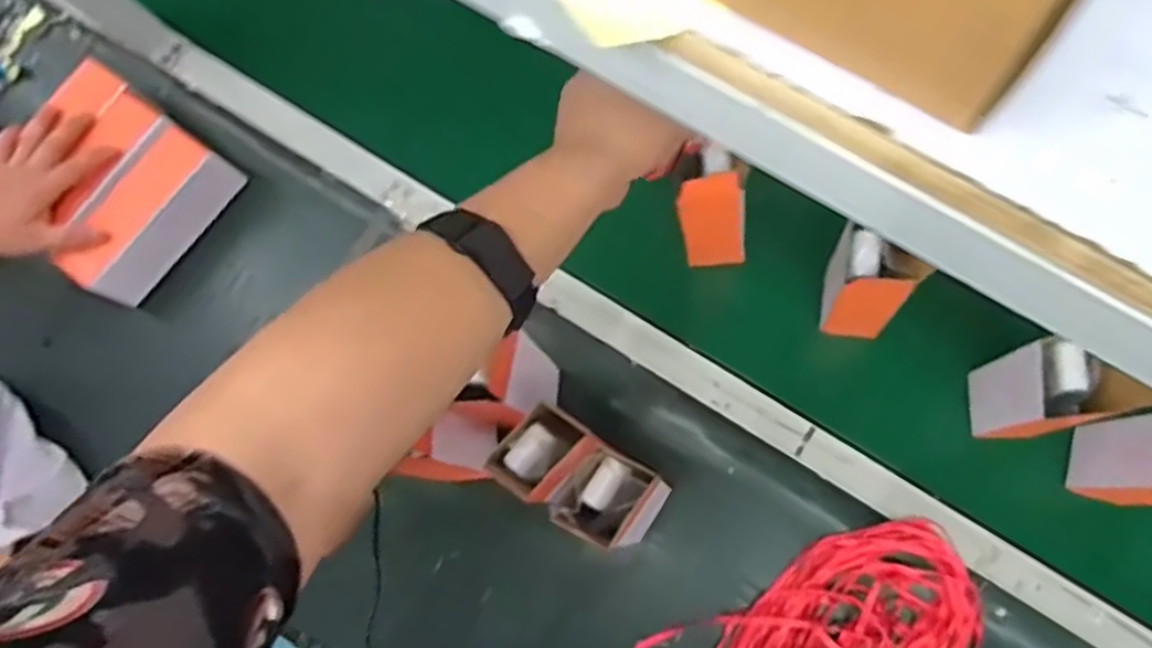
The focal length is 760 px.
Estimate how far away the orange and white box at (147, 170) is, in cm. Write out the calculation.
Edges: (48, 102), (209, 227)
True size ≈ 21.7 cm
Apparent size = √((209 − 48)² + (227 − 102)²) = 204 px
Depth = focal length × true size / apparent size = 760 × 21.7 / 204 = 80.8 cm
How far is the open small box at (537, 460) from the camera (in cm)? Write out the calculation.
Edges: (505, 489), (575, 420)
True size ≈ 7.6 cm
Apparent size = √((575 − 505)² + (489 − 420)²) = 98 px
Depth = focal length × true size / apparent size = 760 × 7.6 / 98 = 58.9 cm
